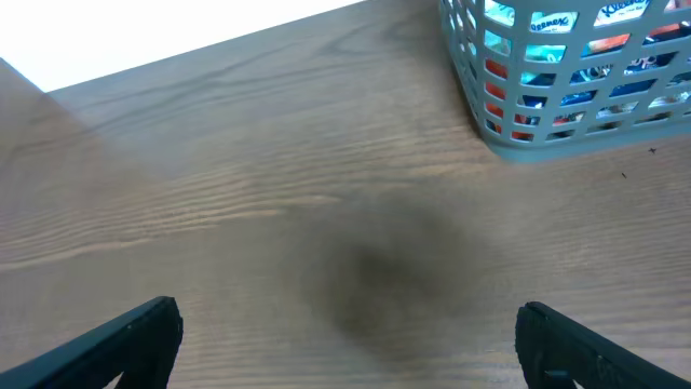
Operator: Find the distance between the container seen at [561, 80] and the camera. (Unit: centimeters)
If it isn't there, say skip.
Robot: ~22.7 cm
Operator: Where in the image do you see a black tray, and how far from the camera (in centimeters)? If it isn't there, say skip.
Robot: skip
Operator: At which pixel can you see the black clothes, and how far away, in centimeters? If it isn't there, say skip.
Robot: skip
